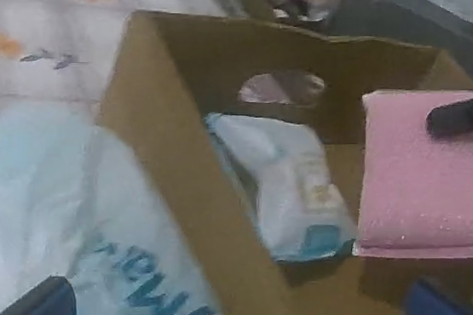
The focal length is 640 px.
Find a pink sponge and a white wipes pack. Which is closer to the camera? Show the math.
Pink sponge: at (423, 180), depth ≈ 35.7 cm
White wipes pack: at (291, 193), depth ≈ 42.3 cm
Compare the depths: 35.7 < 42.3
Closer to the camera: pink sponge
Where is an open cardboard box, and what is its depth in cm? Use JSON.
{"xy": [168, 112], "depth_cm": 33.1}
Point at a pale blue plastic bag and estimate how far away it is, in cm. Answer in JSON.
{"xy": [31, 214], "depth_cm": 23.8}
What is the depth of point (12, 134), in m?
0.27
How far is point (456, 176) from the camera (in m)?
0.35
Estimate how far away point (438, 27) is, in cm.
113.6
